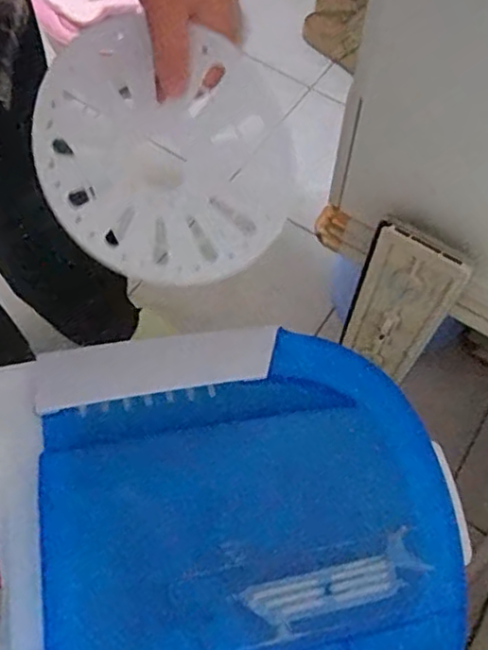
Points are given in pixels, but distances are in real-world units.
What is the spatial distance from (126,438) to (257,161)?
20.7 centimetres

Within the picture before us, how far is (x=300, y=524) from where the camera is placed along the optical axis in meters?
0.401

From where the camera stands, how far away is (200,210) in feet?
1.442

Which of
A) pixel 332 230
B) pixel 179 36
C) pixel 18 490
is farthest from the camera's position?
pixel 332 230

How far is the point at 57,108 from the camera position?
0.423 m

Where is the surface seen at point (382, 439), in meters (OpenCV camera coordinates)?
(0.096, 0.079, 0.427)

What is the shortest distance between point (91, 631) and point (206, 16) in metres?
0.370

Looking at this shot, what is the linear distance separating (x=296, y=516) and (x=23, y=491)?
0.591 ft

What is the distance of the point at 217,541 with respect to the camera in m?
0.400

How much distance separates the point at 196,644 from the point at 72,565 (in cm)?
8.9

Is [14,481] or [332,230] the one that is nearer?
[14,481]

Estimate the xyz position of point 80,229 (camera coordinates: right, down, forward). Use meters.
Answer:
(-0.119, -0.071, 0.465)

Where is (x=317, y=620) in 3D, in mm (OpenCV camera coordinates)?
(44, 175, 374)

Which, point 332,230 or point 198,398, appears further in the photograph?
point 332,230

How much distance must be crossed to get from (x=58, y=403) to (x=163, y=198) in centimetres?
15.9

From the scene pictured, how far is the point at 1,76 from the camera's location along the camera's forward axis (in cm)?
48.9

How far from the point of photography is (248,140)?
15.98 inches

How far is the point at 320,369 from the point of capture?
447 mm

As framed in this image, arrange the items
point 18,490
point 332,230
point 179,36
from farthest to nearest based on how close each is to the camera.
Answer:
point 332,230, point 18,490, point 179,36

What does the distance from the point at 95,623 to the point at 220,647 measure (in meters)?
0.076

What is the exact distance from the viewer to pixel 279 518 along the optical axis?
40.3 centimetres

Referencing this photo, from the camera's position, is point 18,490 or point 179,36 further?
point 18,490

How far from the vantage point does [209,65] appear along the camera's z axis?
1.272 feet
